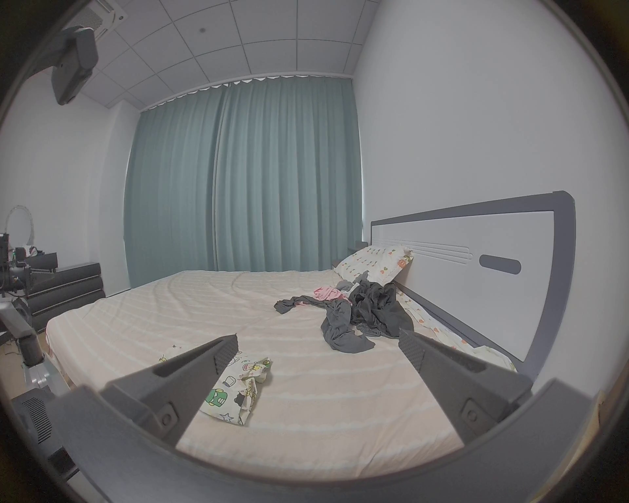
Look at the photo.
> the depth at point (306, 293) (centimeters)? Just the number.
97.3
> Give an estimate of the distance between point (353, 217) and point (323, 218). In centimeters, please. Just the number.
36.2
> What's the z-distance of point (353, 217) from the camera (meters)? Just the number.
1.922
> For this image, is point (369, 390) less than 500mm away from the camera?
yes
